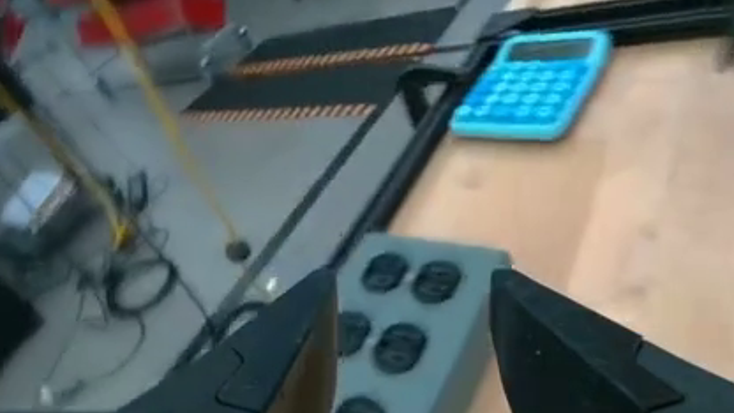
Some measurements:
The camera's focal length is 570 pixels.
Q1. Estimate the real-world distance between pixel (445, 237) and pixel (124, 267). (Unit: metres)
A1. 2.15 metres

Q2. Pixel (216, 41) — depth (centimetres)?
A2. 392 centimetres

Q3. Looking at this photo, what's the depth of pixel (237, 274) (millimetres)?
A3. 2015 millimetres

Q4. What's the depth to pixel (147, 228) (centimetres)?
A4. 251 centimetres

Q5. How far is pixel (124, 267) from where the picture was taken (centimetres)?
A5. 232 centimetres

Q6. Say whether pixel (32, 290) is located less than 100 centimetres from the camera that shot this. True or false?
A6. False

